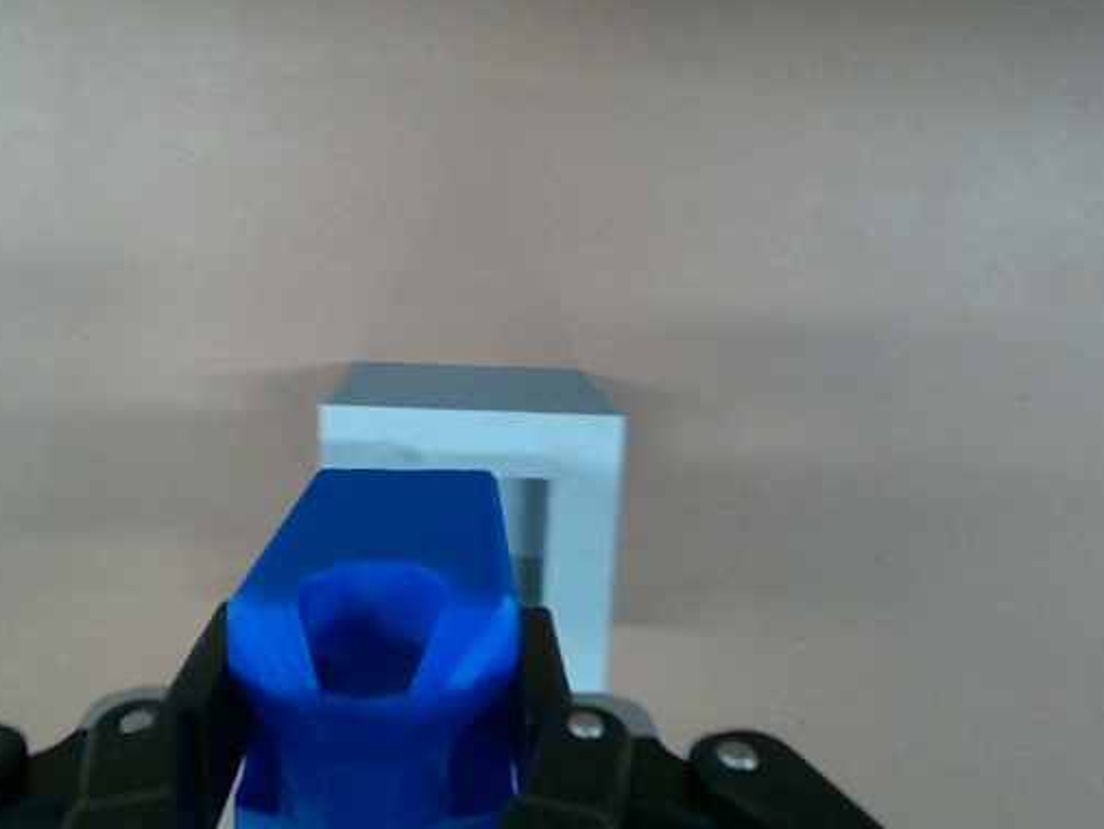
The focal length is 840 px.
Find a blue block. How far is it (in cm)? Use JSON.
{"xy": [374, 622], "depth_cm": 14.4}
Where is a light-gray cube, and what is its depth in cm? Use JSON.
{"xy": [542, 428], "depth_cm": 25.0}
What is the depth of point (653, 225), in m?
0.32
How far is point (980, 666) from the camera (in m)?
0.35
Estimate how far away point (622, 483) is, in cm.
33.4
